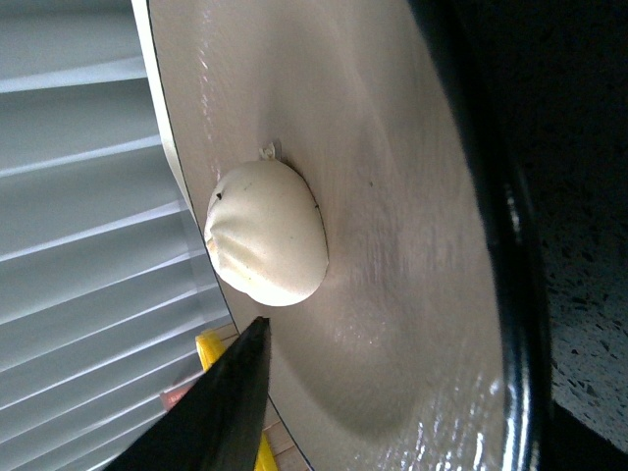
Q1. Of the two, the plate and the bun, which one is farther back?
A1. the bun

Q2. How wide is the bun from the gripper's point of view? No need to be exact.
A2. 44 mm

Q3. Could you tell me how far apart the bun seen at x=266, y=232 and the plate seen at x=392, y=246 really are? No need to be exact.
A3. 45 mm

